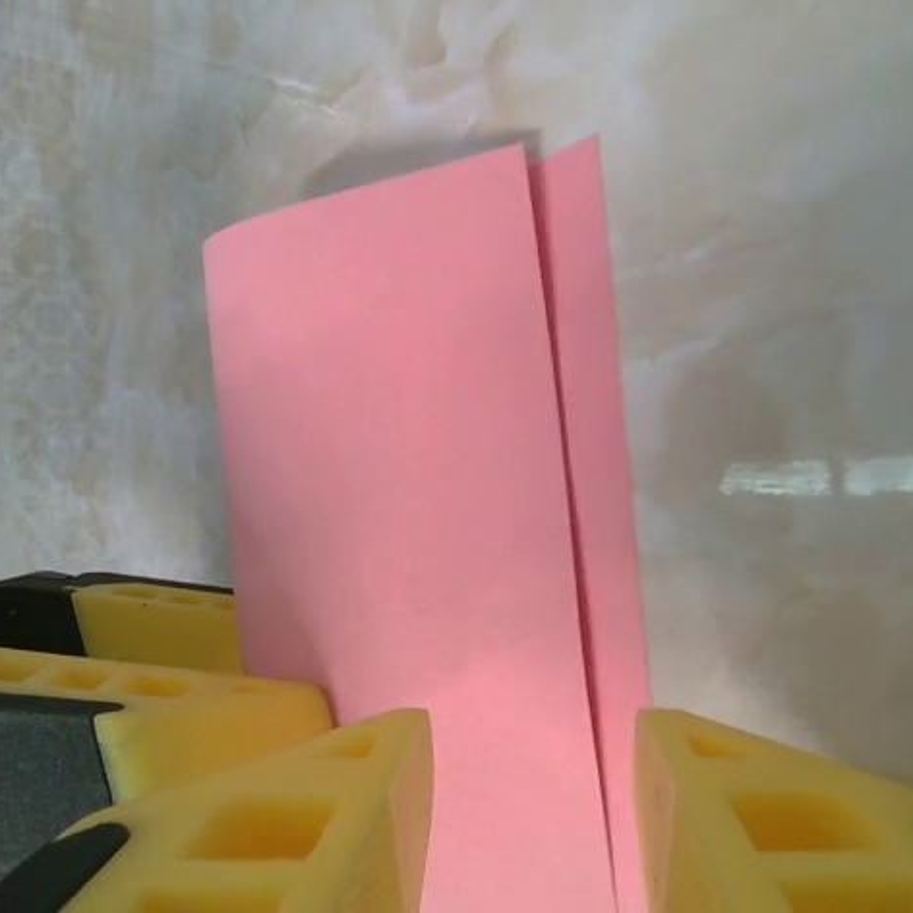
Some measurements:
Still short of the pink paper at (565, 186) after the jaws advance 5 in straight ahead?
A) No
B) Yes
A
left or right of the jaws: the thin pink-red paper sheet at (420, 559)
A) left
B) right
A
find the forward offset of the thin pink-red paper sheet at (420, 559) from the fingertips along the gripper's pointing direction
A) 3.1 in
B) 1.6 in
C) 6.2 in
B
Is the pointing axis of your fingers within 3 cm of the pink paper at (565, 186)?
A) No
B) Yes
A
